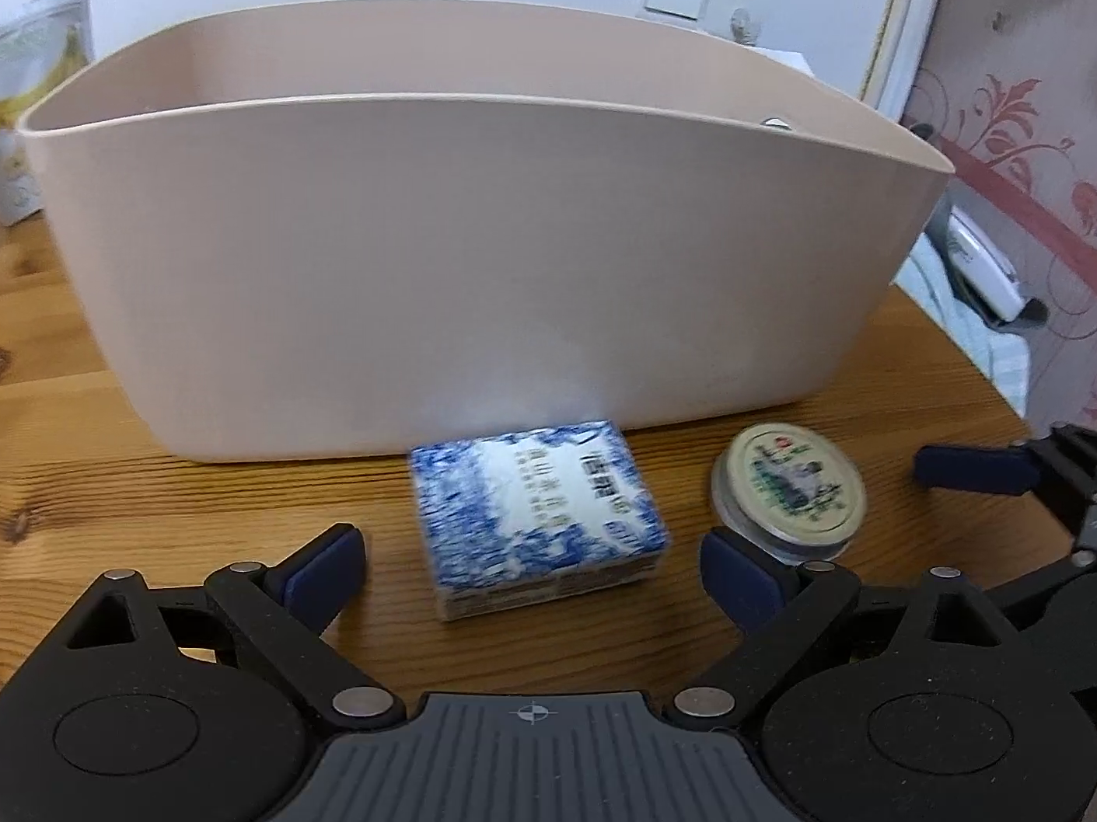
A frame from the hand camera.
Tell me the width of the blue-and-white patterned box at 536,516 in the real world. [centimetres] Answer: 6.3 centimetres, roughly.
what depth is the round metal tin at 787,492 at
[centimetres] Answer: Roughly 16.8 centimetres from the viewpoint.
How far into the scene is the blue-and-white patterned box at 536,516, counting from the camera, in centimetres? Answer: That's 14.9 centimetres.
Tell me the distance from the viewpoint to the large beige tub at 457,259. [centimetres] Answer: About 12.3 centimetres from the camera.
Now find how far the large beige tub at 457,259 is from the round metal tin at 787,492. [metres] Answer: 0.122 metres
